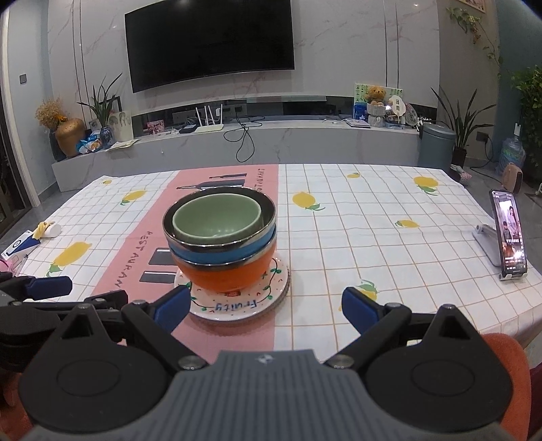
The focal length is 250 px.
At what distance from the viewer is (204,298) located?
301 mm

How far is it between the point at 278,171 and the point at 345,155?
114.6cm

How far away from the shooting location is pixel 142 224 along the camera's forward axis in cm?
49.4

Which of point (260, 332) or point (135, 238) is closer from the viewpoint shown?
point (260, 332)

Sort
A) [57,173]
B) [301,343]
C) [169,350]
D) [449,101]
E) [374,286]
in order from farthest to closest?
[57,173]
[449,101]
[374,286]
[301,343]
[169,350]

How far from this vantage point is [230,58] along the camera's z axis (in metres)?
1.43

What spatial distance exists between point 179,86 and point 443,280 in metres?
1.99

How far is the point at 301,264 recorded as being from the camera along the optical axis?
14.79 inches

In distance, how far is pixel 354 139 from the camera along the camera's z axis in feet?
5.14

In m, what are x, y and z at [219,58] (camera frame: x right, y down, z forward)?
(-0.325, -1.158, 1.434)

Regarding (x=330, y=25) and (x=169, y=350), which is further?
(x=330, y=25)

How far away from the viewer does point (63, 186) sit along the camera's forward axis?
1872 millimetres

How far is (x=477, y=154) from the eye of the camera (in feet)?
5.66

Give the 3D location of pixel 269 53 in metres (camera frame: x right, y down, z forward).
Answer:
(0.017, -1.167, 1.405)

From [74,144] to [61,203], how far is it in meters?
0.53

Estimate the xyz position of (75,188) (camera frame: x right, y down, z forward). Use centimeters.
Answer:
(-181.2, -37.4, 188.1)

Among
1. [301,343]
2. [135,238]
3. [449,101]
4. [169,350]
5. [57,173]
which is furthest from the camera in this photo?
[57,173]

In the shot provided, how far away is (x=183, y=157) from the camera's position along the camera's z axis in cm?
170.4

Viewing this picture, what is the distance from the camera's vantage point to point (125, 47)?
4.584 feet

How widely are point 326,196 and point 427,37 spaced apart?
193.1cm

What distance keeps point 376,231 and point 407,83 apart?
178.7 cm

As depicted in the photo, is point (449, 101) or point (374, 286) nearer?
point (374, 286)

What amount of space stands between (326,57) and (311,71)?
0.16 metres
